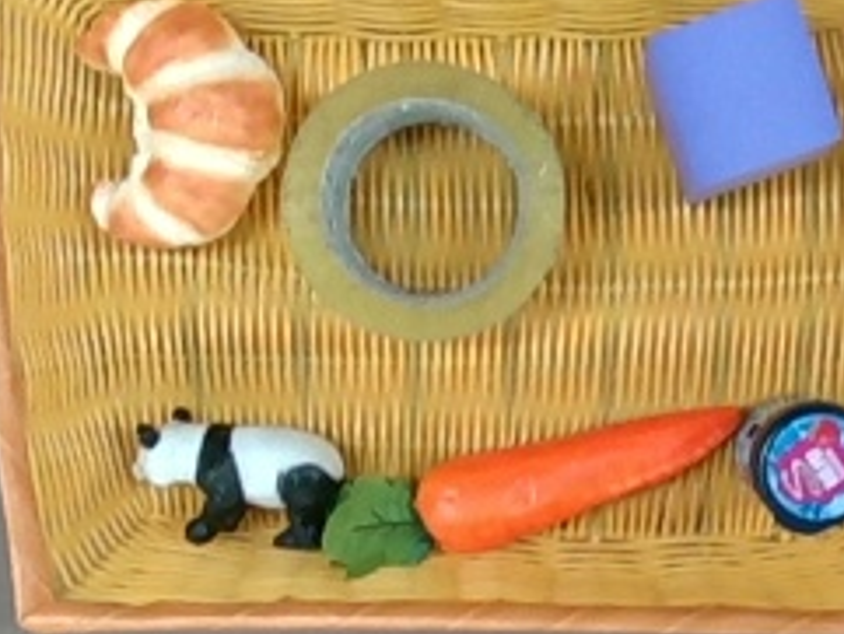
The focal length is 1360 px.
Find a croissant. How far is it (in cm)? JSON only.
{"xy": [208, 99], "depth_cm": 53.4}
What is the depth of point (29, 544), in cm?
55.7
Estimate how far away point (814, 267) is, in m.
0.591
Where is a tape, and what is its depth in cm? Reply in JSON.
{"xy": [418, 92], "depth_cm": 54.1}
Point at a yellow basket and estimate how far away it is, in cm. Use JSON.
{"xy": [831, 278], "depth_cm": 59.0}
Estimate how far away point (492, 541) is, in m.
0.586
